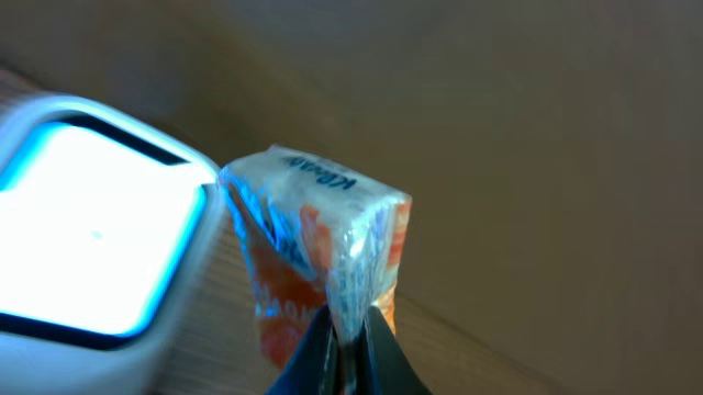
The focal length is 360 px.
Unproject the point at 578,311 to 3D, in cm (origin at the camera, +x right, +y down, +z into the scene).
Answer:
(22.8, 11.4, 35.0)

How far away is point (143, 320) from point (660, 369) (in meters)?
0.541

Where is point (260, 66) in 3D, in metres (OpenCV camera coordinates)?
(-0.050, -0.075, 0.205)

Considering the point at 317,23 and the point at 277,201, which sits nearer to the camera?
the point at 277,201

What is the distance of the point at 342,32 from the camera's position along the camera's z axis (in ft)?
0.606

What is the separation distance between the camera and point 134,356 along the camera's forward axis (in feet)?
0.453

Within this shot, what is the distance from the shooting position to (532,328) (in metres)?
0.379

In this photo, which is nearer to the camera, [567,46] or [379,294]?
[379,294]

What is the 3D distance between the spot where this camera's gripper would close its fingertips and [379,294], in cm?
1.2

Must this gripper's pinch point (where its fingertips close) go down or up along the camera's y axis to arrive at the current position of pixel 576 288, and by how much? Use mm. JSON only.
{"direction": "down", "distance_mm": 50}

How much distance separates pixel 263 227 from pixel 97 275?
83 millimetres

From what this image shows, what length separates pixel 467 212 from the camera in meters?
0.270

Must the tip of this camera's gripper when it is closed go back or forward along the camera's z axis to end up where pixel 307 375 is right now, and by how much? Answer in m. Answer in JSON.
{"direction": "back", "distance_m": 0.035}

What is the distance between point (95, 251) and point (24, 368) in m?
0.042

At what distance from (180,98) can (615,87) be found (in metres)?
0.273

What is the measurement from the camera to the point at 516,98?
0.701 feet

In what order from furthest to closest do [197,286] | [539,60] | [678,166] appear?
[678,166]
[539,60]
[197,286]

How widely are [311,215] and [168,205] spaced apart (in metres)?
0.100

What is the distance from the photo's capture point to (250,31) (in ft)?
0.626

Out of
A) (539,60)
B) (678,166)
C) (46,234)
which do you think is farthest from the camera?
(678,166)

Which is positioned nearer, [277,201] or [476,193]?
[277,201]

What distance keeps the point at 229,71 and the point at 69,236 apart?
122 millimetres

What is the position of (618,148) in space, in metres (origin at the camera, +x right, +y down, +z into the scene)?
(0.188, -0.033, 0.245)

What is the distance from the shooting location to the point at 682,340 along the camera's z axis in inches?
14.42

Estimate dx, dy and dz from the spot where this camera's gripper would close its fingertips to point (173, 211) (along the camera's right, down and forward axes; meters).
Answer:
(-0.078, -0.028, 0.063)

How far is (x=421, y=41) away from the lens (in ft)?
0.608

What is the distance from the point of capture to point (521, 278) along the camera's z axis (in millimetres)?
322
